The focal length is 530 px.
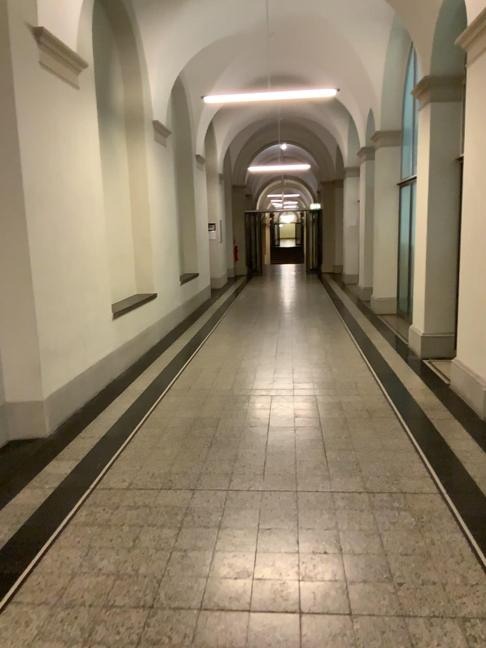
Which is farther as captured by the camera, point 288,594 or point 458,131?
point 458,131

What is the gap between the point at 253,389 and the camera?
16.4 ft

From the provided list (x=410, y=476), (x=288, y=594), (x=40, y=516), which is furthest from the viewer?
(x=410, y=476)

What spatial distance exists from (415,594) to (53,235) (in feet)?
11.8

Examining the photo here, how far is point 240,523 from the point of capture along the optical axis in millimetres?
2770

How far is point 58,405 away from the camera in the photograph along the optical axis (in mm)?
4363

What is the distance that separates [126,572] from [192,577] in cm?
30

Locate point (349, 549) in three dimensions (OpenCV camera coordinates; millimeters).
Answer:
(509, 1102, 2529)

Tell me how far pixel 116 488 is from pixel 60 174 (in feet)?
8.70

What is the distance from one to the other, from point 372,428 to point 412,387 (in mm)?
1082

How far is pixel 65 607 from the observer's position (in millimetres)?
2178

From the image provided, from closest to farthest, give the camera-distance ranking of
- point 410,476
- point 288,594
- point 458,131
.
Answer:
point 288,594 → point 410,476 → point 458,131

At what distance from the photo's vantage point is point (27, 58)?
12.9 ft

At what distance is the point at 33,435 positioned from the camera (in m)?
4.12

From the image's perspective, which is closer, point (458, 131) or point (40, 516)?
point (40, 516)

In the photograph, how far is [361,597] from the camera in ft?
7.23

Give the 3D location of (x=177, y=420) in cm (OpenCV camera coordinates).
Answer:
(-52, 83, 431)

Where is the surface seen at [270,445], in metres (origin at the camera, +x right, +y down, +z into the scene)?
(0.20, 0.91, 3.78)

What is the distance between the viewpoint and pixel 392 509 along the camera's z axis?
2.88m

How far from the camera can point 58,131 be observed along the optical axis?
4.42 m

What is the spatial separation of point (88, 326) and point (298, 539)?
296 cm

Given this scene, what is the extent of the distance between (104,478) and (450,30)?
4.43 meters
